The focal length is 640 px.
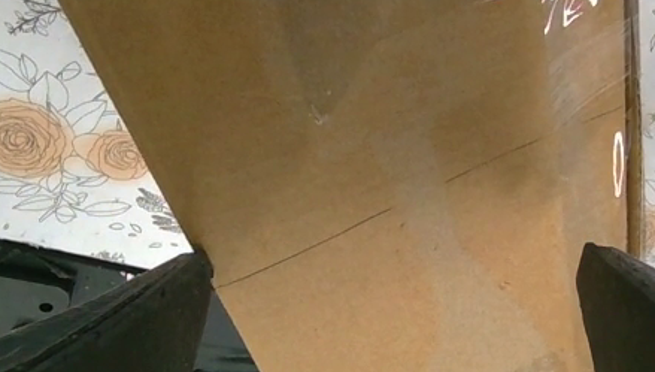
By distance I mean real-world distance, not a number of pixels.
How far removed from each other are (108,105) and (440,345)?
7.49 inches

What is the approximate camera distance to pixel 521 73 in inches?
5.49

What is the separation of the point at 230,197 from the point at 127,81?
0.033m

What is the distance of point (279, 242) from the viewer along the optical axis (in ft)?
0.501

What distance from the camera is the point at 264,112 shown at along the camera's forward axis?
13.4cm

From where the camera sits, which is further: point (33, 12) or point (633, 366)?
point (33, 12)

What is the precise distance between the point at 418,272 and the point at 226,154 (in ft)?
0.198

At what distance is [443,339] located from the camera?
18.2 centimetres

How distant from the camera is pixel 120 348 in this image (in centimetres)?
10.5

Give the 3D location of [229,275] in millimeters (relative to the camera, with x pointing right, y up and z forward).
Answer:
(-23, -21, 155)

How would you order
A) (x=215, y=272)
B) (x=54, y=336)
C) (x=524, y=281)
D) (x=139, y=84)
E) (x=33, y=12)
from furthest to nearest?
(x=33, y=12) → (x=524, y=281) → (x=215, y=272) → (x=139, y=84) → (x=54, y=336)

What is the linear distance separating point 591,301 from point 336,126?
6.8cm

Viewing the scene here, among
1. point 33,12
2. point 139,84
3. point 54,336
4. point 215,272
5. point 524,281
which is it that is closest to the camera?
point 54,336

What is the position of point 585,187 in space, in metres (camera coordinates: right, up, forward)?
(0.067, 0.000, 0.161)

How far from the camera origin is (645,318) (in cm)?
10.4

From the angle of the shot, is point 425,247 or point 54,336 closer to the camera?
point 54,336

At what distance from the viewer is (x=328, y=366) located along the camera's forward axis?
0.587ft

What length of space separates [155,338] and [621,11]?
4.60 inches

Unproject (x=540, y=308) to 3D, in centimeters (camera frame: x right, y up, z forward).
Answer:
(6.3, -3.6, 18.3)

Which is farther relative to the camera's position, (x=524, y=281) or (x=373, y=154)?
(x=524, y=281)

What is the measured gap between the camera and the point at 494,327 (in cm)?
18.4

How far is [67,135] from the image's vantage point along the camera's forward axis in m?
0.302

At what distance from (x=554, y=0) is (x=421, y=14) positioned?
0.097 ft
